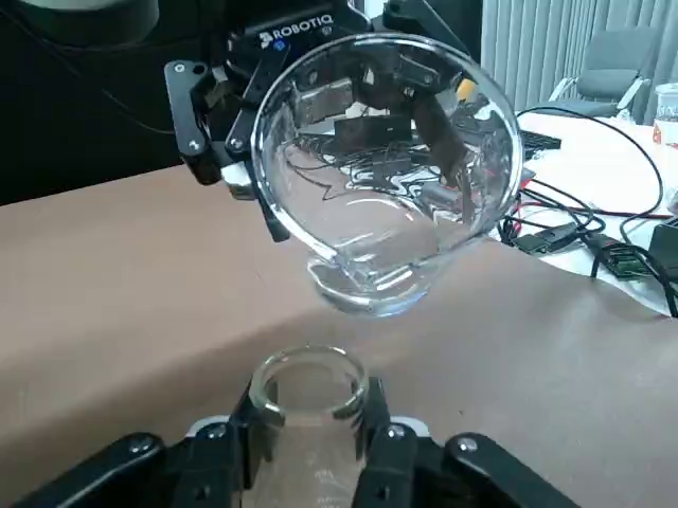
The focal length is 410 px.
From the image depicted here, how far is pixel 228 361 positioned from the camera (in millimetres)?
389

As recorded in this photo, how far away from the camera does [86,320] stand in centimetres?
48.3

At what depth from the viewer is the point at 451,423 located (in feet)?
0.979

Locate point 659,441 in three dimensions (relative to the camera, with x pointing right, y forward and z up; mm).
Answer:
(209, 268, -123)

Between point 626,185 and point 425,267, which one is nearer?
point 425,267

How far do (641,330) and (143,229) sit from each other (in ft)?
2.409

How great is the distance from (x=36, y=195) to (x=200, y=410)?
0.982 metres

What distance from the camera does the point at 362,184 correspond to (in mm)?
206

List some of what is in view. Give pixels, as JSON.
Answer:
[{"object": "clear conical glass flask", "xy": [309, 466]}]

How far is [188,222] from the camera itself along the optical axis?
2.415 feet

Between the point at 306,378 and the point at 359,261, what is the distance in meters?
0.055

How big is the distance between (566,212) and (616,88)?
3010 mm

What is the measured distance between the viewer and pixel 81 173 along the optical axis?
1048 mm

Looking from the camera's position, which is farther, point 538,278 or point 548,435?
point 538,278

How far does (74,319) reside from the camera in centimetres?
48.8

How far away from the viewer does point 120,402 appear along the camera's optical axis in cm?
35.5

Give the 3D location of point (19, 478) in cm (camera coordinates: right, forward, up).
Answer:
(-23.4, 29.8, -16.3)

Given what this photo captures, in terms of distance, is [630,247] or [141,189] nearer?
[630,247]
